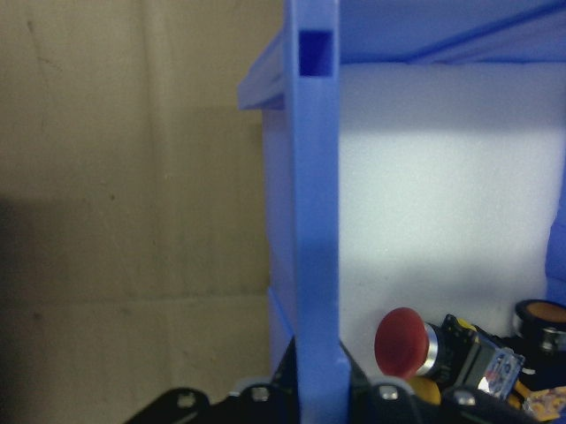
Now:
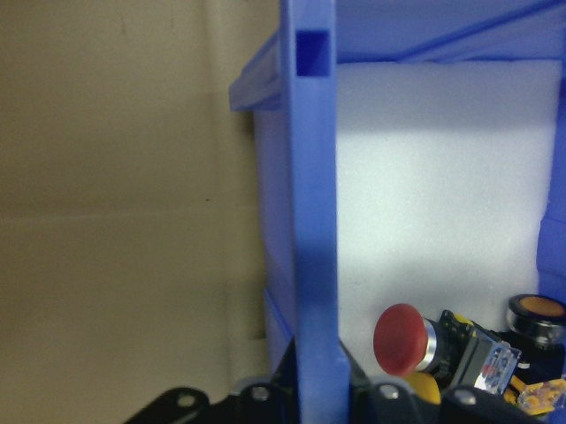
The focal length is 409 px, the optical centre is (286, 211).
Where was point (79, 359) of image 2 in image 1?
out of view
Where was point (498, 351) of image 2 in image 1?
moved
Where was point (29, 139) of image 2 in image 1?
out of view
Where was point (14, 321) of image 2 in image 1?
out of view
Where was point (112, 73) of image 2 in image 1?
out of view
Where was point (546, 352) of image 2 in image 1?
moved
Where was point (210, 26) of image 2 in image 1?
out of view
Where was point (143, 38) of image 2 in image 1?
out of view
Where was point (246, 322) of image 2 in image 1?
out of view
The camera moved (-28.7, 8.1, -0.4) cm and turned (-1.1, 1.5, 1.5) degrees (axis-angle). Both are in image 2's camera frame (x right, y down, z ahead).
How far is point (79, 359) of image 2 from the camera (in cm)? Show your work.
Same point in image 1: out of view, so can't triangulate
Estimated depth ≈ 26.6 cm
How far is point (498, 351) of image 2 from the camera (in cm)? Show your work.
Same point in image 1: it moved, so can't triangulate
Estimated depth ≈ 22.9 cm
